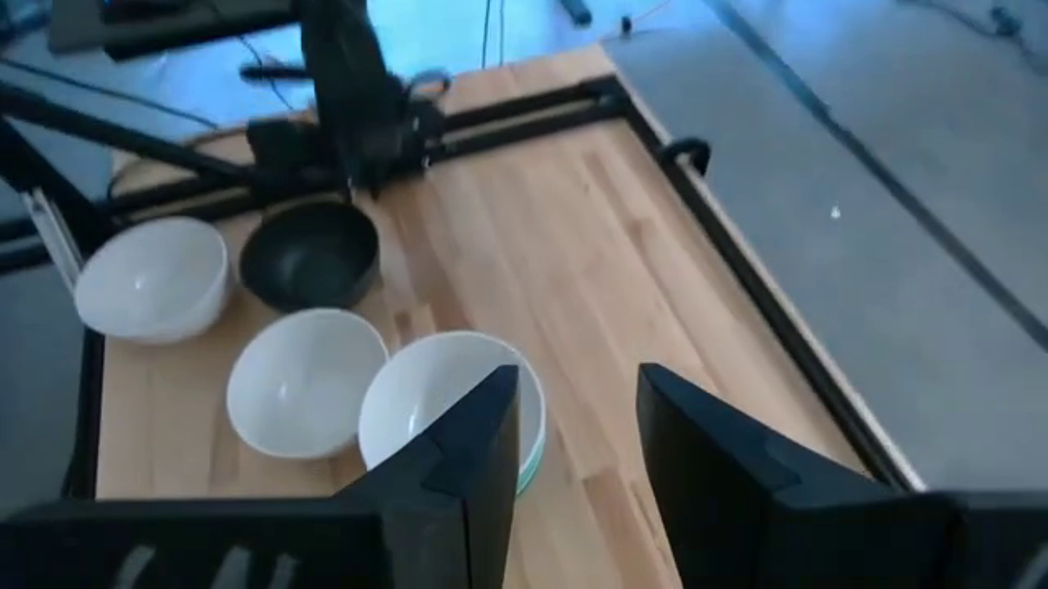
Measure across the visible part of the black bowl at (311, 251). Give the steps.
Physical span ≈ 14.7 cm
Opposite edges: (239, 263), (378, 250)
Span in the image = √((378 − 239)² + (263 − 250)²) = 140 px
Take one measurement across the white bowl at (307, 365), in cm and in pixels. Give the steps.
Physical span ≈ 15.0 cm
Opposite edges: (272, 455), (331, 309)
Span in the image = √((331 − 272)² + (455 − 309)²) = 157 px
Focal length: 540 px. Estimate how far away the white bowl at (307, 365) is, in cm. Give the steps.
Distance = focal length × physical span ÷ span in the image = 540 × 15.0 ÷ 157 = 51.6 cm
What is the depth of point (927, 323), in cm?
163.8
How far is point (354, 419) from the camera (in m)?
0.552
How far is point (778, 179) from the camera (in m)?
1.950
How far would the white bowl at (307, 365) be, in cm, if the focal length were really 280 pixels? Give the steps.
Distance = focal length × physical span ÷ span in the image = 280 × 15.0 ÷ 157 = 26.8 cm
